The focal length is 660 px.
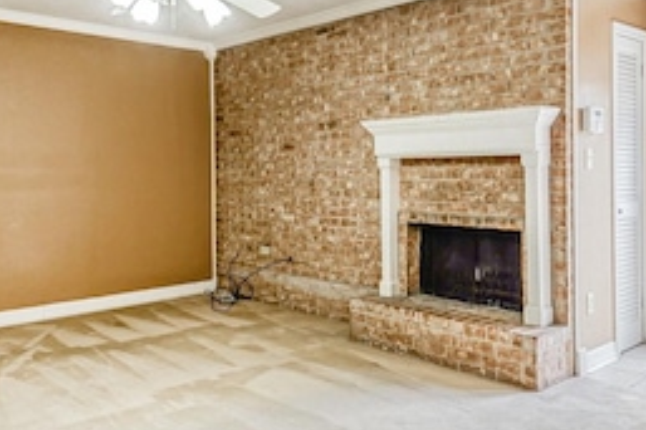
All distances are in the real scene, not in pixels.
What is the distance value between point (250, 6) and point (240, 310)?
329cm

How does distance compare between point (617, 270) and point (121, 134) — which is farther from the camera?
point (121, 134)

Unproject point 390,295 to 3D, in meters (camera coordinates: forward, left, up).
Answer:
(5.04, -0.52, -0.59)

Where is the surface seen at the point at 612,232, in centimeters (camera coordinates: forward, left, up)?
(452, -199, -11)

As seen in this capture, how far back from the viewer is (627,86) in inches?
181

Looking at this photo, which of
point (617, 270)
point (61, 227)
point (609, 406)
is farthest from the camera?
point (61, 227)

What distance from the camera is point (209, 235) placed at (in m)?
6.95

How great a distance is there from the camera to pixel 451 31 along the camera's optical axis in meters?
4.63

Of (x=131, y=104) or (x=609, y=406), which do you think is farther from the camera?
(x=131, y=104)

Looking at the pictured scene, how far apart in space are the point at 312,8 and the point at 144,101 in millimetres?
1964

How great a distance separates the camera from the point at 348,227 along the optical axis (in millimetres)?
5558

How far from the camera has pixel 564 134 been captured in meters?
4.09

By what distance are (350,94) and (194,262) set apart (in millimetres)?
2561

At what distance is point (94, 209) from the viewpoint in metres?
6.07

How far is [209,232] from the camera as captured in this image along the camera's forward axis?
6.95 metres

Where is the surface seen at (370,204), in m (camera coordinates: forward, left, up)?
(5.36, -0.39, 0.10)

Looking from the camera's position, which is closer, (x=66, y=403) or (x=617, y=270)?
(x=66, y=403)

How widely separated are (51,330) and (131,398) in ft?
6.24

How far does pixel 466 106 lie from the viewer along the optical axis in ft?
15.0

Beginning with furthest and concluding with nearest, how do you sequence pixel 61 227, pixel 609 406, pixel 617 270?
pixel 61 227 > pixel 617 270 > pixel 609 406

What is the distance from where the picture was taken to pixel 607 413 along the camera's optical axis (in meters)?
3.58

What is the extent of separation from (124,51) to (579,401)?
191 inches

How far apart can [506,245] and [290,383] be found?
5.84ft
